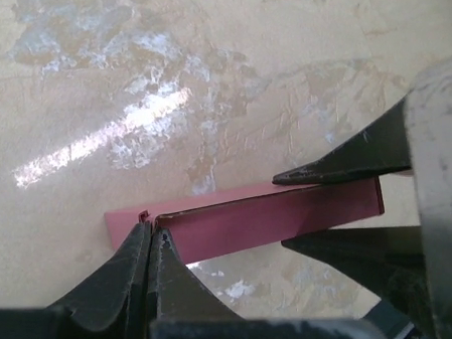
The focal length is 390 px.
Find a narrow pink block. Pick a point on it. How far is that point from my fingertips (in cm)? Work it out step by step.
Where the fingertips would meet: pixel (152, 236), depth ~ 14.8 cm
Narrow pink block: pixel (224, 222), depth ~ 16.7 cm
Forward = object depth - fingertip depth = 16.7 - 14.8 = 1.9 cm
Right of the fingertips ~ 3.0 cm
Down from the fingertips ~ -0.2 cm
Distance = sqrt(forward**2 + right**2 + down**2) = sqrt(1.9**2 + 3.0**2 + (-0.2)**2) = 3.6 cm
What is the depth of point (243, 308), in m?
0.254
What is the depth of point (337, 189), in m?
0.187
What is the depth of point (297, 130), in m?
0.287
